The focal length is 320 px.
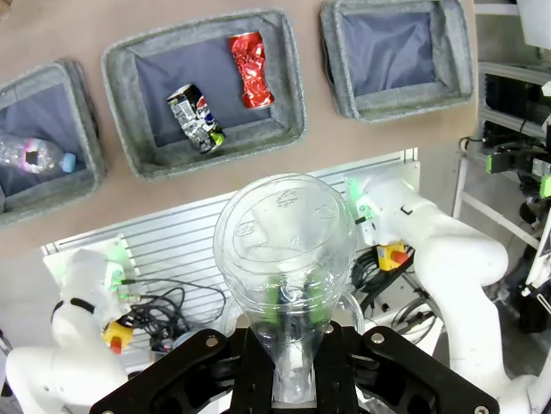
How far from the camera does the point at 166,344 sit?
88.9cm

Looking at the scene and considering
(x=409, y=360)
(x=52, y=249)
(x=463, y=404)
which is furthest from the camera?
(x=52, y=249)

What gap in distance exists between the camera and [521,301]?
2.629m

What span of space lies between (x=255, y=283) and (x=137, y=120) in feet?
1.551

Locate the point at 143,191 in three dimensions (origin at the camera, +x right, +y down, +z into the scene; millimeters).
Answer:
(-242, -28, 559)

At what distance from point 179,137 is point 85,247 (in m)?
0.422

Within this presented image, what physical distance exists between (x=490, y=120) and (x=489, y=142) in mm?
149

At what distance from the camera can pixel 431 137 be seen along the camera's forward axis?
0.667m

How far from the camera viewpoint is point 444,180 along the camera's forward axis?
1.913 m

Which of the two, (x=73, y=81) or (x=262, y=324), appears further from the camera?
(x=73, y=81)

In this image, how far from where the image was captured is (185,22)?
1.265 ft

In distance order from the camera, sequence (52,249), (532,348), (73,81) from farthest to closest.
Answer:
(532,348)
(52,249)
(73,81)

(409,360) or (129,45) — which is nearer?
(409,360)

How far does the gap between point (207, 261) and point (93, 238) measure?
304 mm

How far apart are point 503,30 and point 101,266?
239.6 cm

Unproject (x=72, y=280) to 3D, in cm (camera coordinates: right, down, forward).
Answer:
(-46.8, 16.7, 62.9)

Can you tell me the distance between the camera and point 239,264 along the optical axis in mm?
113

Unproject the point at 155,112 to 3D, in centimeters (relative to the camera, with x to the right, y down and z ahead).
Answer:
(-20.0, -15.7, 49.6)

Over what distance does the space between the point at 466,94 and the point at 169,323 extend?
958 millimetres

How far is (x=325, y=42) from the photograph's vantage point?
50.9cm

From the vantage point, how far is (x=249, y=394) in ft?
0.259

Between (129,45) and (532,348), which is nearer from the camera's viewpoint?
(129,45)

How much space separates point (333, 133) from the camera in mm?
605
